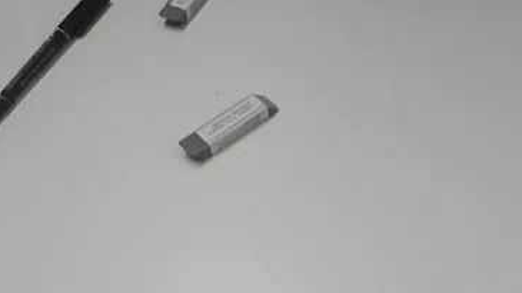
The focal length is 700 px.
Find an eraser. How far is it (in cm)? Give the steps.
Location: (226, 125)
Endpoints: (186, 155), (269, 100)
Size in pixels = √((269 - 186)² + (155 - 100)²) = 100 px
Actual size ≈ 6.2 cm
Distance from the camera = focal length · actual size / size in pixels = 700 · 6.2 / 100 = 43.4 cm
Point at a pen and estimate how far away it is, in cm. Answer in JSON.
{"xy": [39, 59], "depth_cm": 44.9}
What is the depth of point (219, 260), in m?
0.381
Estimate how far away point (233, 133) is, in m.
0.419
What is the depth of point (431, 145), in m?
0.420
